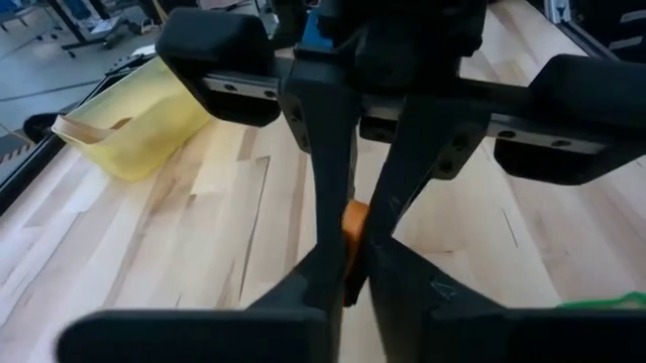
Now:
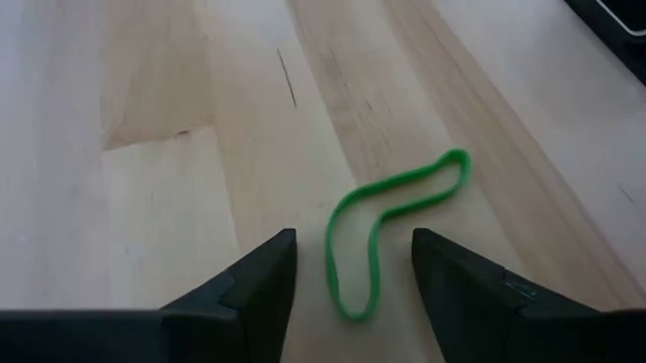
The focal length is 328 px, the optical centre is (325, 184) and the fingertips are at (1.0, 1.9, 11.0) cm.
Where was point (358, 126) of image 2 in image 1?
[560, 263]
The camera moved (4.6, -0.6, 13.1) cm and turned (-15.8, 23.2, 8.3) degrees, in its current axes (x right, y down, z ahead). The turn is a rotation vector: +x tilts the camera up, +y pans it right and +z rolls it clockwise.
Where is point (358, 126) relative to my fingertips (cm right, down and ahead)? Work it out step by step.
Same point in image 1: (560, 263)
Lens distortion: small, but the shift is too small to rely on once the turn is undone
Estimated depth ≈ 13.4 cm
Right of the camera = (x - centre x) × depth / focal length = (358 - 325) × 13.4 / 328 = 1.3 cm
Down from the camera = (y - centre y) × depth / focal length = (126 - 184) × 13.4 / 328 = -2.4 cm
Offset = (right, down, depth) - fingertips = (1.3, -2.4, 13.4) - (1.0, 1.9, 11.0) = (0.3, -4.3, 2.4) cm
Between the fingers? no
